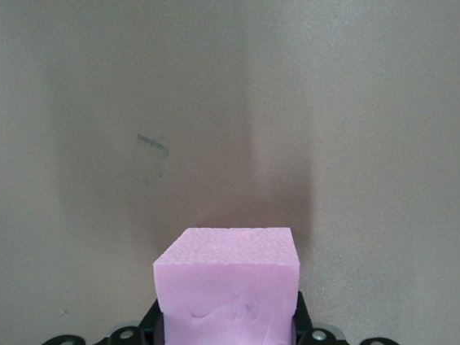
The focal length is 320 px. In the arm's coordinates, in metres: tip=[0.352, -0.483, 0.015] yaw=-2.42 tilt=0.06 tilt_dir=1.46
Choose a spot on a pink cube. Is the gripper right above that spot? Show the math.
Pink cube: at (229, 313)
Spot straight below the gripper: (231, 318)
Offset right in the picture ≈ 0.004 m
Offset up in the picture ≈ 0.019 m
Picture right, in the arm's axes = (cos(yaw), sin(yaw)) = (cos(-2.42), sin(-2.42)) = (-0.751, -0.661)
Picture up, in the arm's axes = (-sin(yaw), cos(yaw)) = (0.661, -0.751)
Move = offset right * picture right + offset up * picture up = 0.004 * (-0.751, -0.661) + 0.019 * (0.661, -0.751) = (0.010, -0.017) m
Goal = tip + move = (0.352, -0.483) + (0.010, -0.017) = (0.362, -0.500) m
Distance to move = sqrt(0.010^2 + (-0.017)^2) = 0.01972 m
Lined up (within 0.02 m)? 0.01972 < 0.02, so yes
